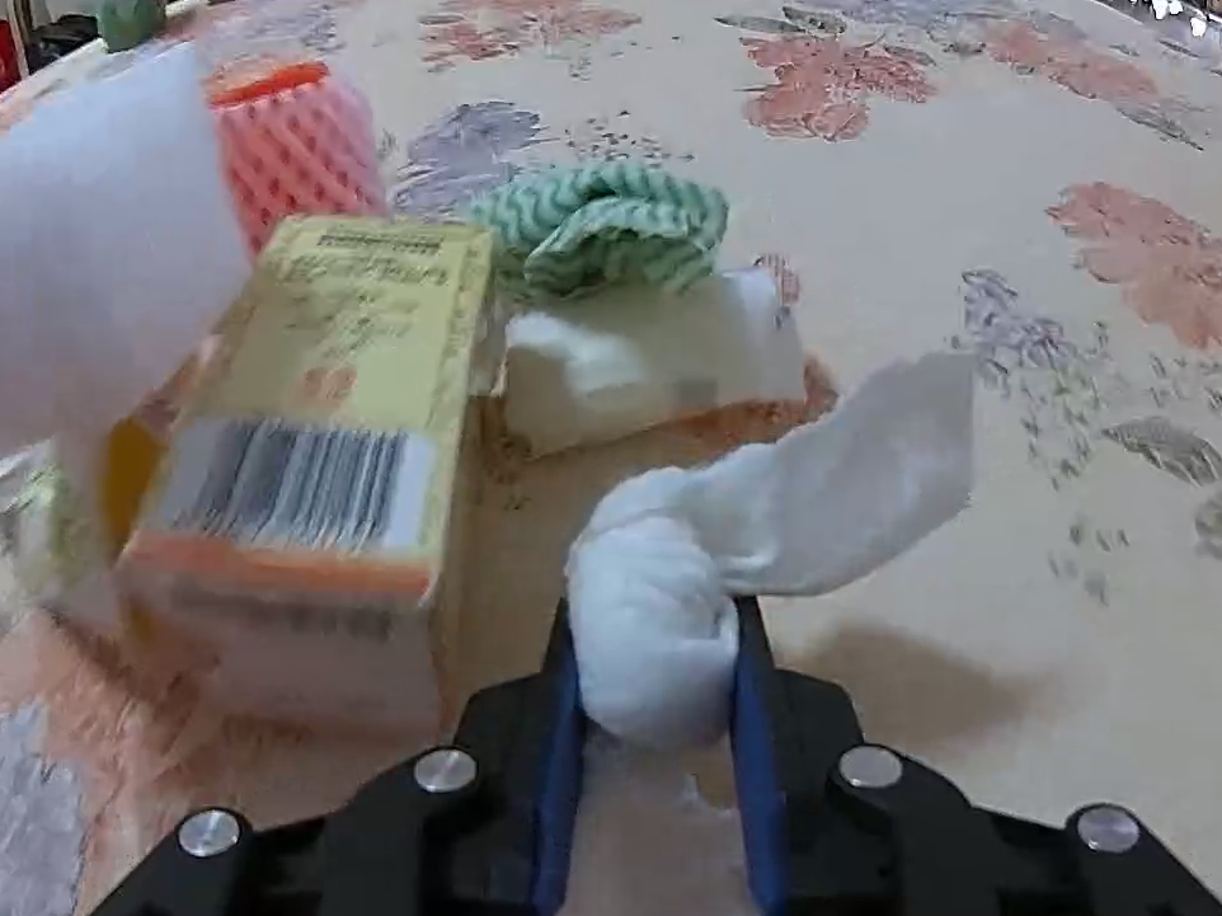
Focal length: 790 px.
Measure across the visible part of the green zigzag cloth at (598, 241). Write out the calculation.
Real span: about 3.1 cm
Edge pixels: (589, 162), (604, 288)
Span in pixels = sqrt((604 - 589)^2 + (288 - 162)^2) = 127 px
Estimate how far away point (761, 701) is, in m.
0.091
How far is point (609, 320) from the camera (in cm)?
18.3
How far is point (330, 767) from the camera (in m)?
0.134
